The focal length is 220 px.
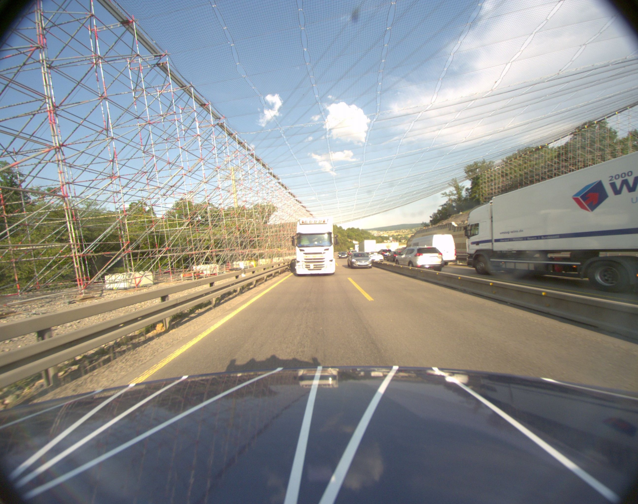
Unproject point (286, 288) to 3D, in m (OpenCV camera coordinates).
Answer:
(-1.60, 1.57, 10.52)

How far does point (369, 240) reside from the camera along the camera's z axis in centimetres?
5302

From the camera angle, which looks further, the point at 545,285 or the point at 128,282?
the point at 128,282

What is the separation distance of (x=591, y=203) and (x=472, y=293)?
4628 millimetres

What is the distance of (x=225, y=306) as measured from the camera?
727 centimetres

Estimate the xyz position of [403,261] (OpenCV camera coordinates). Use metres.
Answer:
(5.74, 0.47, 15.52)

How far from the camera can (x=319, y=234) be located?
1361 cm

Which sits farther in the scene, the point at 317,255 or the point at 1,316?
the point at 317,255

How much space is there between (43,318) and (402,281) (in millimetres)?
13930

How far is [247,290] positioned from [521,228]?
12.2m

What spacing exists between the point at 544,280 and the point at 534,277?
175 centimetres

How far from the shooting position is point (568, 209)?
7.73m

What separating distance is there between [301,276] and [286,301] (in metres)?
7.33

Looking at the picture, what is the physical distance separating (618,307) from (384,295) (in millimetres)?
5749

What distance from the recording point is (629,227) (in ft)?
20.4

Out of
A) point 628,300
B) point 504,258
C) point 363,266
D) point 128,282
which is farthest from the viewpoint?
point 363,266

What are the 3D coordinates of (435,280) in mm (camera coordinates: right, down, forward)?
(4972, 1115, 9638)

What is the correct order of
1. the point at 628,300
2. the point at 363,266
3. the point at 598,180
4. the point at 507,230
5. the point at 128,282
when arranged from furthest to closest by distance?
the point at 363,266 > the point at 128,282 > the point at 507,230 > the point at 598,180 > the point at 628,300

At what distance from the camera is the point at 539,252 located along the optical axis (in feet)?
28.9

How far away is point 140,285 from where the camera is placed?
1367 centimetres

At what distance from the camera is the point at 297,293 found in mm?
9167

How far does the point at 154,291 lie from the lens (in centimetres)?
1246

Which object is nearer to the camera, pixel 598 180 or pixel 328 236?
pixel 598 180
